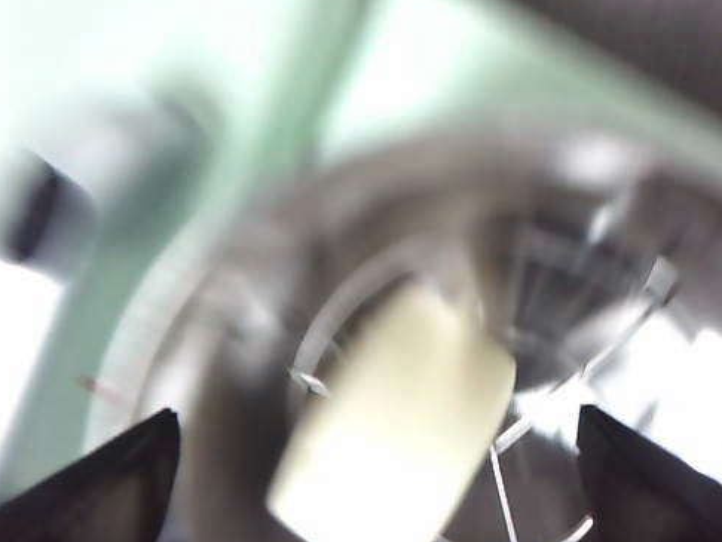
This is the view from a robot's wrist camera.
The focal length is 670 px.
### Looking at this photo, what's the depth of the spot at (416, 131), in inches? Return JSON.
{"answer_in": 6.3}

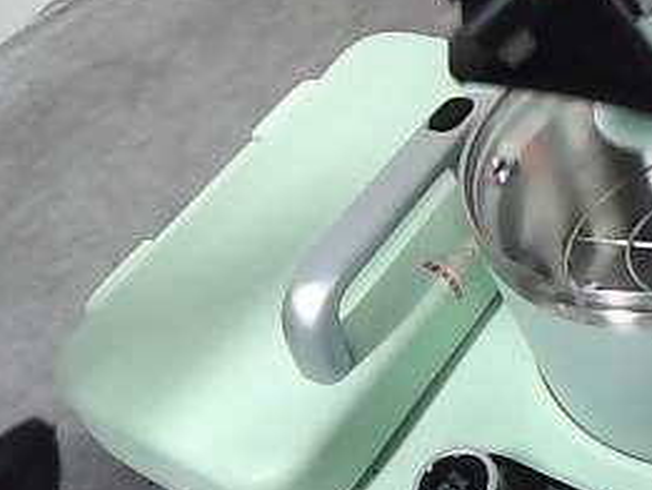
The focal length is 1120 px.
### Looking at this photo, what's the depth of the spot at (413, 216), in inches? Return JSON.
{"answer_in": 18.5}

